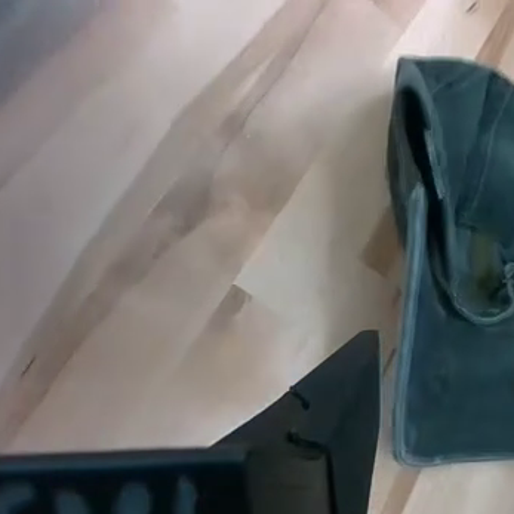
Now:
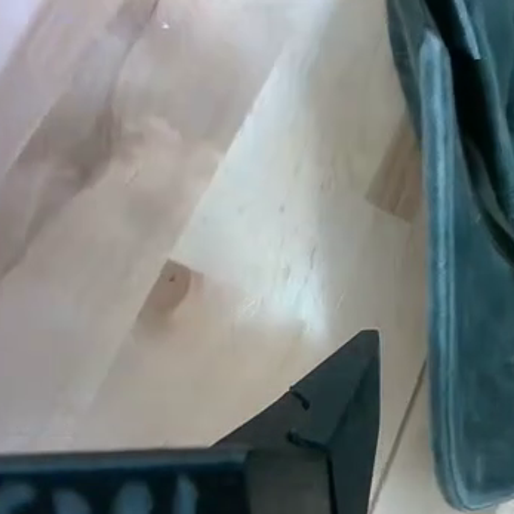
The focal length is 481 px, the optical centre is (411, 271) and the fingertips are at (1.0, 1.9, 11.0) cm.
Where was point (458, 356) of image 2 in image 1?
[410, 366]
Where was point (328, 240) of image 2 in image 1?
[332, 283]
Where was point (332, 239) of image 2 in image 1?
[335, 282]
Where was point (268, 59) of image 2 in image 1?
[308, 160]
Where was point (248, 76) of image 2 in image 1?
[293, 169]
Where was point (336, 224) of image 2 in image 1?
[338, 272]
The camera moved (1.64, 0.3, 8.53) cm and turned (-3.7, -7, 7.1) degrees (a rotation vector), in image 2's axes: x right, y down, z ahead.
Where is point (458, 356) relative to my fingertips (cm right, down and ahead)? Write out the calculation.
In image 1: (410, 366)
Lens distortion: small
With the camera's turn undone = (410, 366) rotated by (3.7, 7, -7.1) degrees = (478, 331)
Disparity in y = 331 - 356 = -25 px
Pixels from centre = 331 - 271 = 60 px
Depth = (focal length * move down - pixels from centre * move ahead) / disparity = (481 * 0.3 - 60 * 8.53) / (-25) = (144.3 - 511.8) / (-25) = -367.5 / (-25) = 14.7 cm
Right of the camera = (x - centre x) * depth / focal length = (458 - 411) * 14.7 / 481 = 1.4 cm
Down from the camera = (y - centre y) * depth / focal length = (356 - 271) * 14.7 / 481 = 2.6 cm
From the fingertips = (right, down, depth) - fingertips = (1.4, 2.6, 14.7) - (1.0, 1.9, 11.0) = (0.4, 0.7, 3.7) cm
Between the fingers? no
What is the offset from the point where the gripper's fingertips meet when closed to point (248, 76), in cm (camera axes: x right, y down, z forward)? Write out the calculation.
In image 1: (293, 169)
Lens distortion: small
With the camera's turn undone = (293, 169) rotated by (3.7, 7, -7.1) degrees = (339, 151)
Disparity in x = 339 - 248 = 91 px
Pixels from centre = 339 - 411 = -72 px
Depth = (focal length * move right - pixels from centre * move ahead) / disparity = (481 * 1.64 - (-72) * 8.53) / 91 = (788.84 - (-614.16)) / 91 = 1403 / 91 = 15.4 cm
Right of the camera = (x - centre x) * depth / focal length = (248 - 411) * 15.4 / 481 = -5.2 cm
Down from the camera = (y - centre y) * depth / focal length = (76 - 271) * 15.4 / 481 = -6.2 cm
From the fingertips = (right, down, depth) - fingertips = (-5.2, -6.2, 15.4) - (1.0, 1.9, 11.0) = (-6.2, -8.1, 4.4) cm
Between the fingers? no
